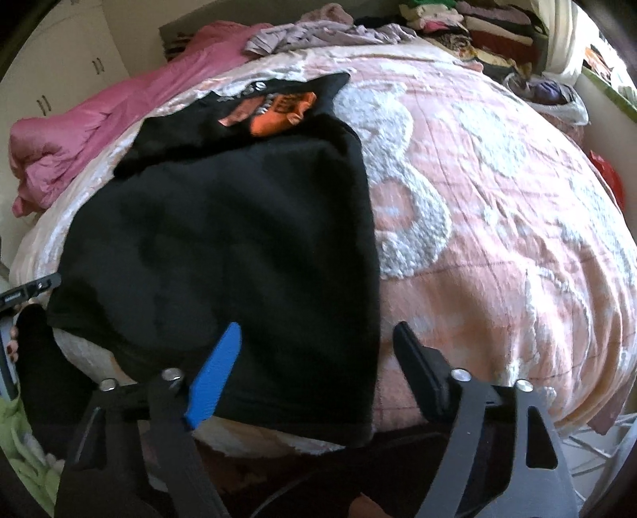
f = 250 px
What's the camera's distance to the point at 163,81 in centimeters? around 65.0 centimeters
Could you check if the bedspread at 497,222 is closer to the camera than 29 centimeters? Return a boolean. true
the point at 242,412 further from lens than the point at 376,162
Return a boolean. false
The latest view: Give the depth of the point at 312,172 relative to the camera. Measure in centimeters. around 17.0 centimeters
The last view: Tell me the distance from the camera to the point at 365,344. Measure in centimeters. around 11.3 centimeters
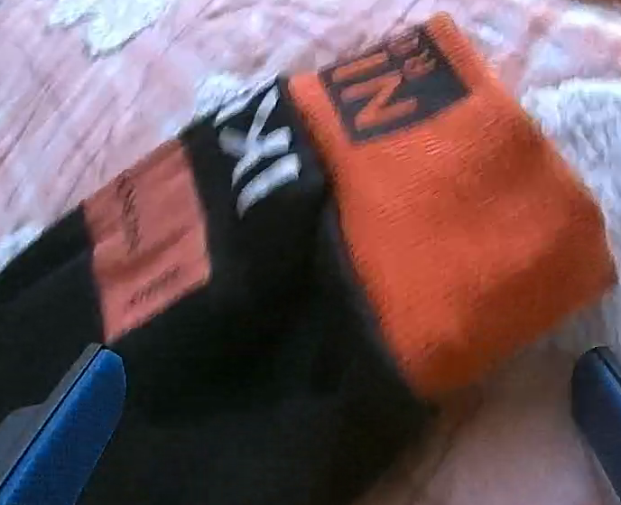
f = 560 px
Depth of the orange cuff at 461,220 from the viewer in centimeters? around 10.9 centimeters
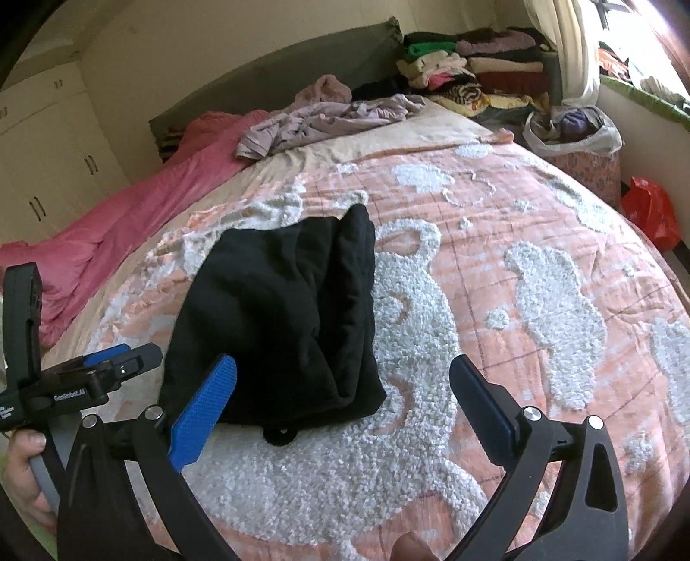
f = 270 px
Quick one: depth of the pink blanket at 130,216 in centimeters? around 73.2 centimeters
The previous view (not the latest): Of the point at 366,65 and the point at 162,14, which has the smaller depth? the point at 366,65
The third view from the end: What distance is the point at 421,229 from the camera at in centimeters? around 14.4 centimeters
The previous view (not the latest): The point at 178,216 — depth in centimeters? around 15.0 centimeters
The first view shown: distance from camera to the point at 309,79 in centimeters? around 37.0 centimeters
